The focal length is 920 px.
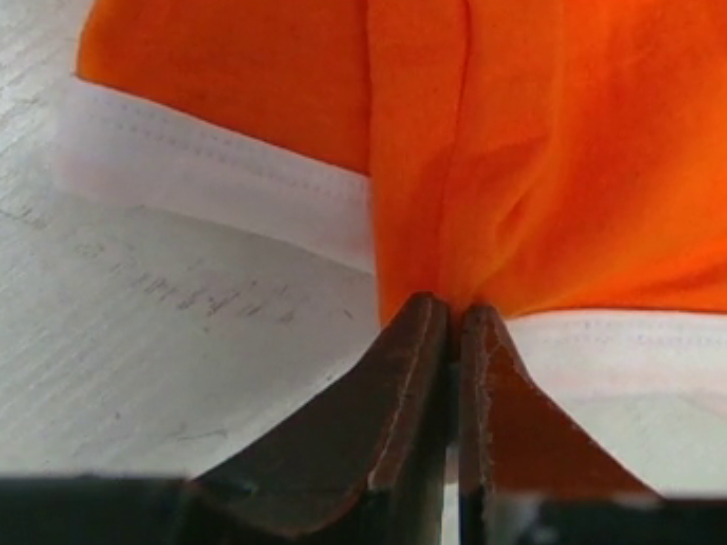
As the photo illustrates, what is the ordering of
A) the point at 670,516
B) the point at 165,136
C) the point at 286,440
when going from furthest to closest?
the point at 165,136
the point at 286,440
the point at 670,516

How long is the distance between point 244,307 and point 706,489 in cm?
11.9

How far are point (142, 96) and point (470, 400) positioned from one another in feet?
0.266

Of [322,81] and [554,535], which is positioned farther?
[322,81]

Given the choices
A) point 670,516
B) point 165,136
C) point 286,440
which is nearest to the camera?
point 670,516

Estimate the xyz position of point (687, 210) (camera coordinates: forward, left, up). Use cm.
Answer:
(16.9, -6.3, 1.2)

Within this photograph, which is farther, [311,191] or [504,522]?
[311,191]

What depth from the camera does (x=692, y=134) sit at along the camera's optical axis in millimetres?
168

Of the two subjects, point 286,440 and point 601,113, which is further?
point 601,113

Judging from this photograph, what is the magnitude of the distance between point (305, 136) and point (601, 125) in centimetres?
5.5

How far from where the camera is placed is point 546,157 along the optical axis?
0.159m

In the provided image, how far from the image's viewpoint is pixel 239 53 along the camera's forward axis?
0.154 metres

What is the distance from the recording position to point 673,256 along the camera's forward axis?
172 mm

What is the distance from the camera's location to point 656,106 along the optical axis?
16.8cm

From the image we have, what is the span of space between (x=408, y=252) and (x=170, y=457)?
6.0cm

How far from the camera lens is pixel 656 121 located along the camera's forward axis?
168 mm

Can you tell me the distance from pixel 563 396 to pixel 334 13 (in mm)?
86

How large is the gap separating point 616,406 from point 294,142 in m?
0.095

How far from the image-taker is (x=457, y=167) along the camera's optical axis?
0.157 m

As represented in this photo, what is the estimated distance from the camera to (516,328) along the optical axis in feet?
0.557

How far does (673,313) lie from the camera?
0.574 feet

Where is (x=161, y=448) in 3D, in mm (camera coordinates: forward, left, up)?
(176, 36, -32)

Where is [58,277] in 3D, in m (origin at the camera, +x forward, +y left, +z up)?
(0.164, 0.051, -0.001)
